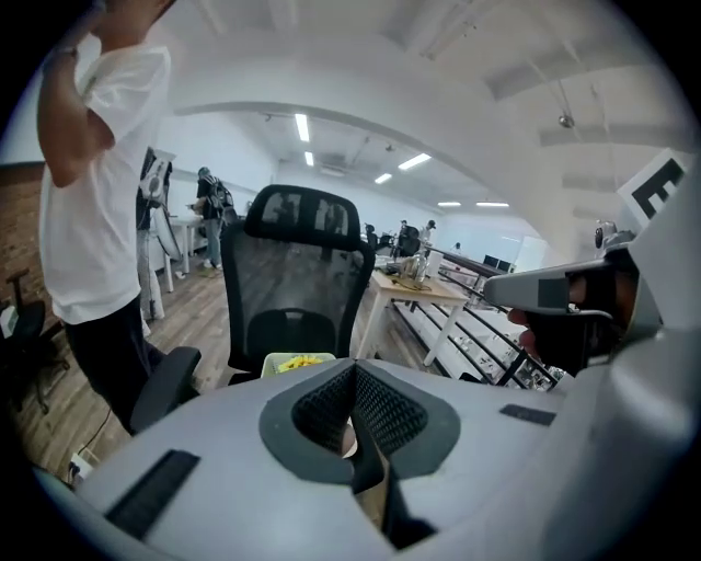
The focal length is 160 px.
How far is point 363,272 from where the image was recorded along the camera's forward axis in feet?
2.029

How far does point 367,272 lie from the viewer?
0.619 metres

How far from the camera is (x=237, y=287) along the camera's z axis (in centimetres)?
47.8

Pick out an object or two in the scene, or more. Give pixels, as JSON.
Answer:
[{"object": "wooden desk", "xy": [421, 287]}, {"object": "sunflowers", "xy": [298, 362]}]

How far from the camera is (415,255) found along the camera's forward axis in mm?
1109

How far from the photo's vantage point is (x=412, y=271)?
1.117 m

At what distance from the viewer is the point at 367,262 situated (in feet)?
2.011

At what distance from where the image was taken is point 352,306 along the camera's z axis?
24.59 inches
